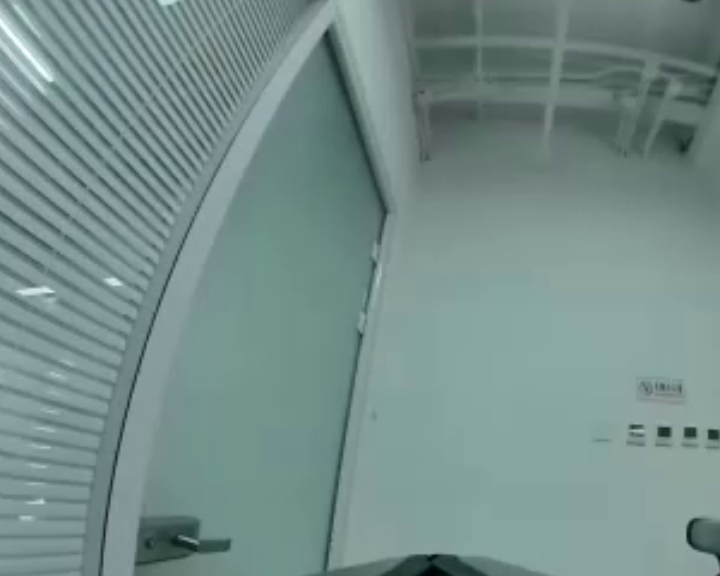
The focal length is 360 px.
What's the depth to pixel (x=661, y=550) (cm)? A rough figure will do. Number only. 87
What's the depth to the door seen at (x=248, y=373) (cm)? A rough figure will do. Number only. 77
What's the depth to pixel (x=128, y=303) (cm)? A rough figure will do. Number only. 47
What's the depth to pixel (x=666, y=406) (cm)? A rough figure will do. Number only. 117
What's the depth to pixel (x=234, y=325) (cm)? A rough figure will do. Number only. 73
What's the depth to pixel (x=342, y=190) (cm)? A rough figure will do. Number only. 125
